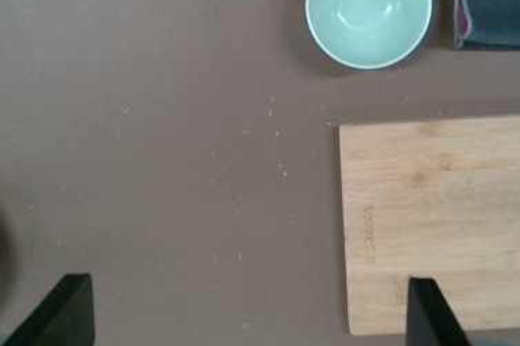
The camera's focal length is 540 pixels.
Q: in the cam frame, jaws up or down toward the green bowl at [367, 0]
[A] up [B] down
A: A
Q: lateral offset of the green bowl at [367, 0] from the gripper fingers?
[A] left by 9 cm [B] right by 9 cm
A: B
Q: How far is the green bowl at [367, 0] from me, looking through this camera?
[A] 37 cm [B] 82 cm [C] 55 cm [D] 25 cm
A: C
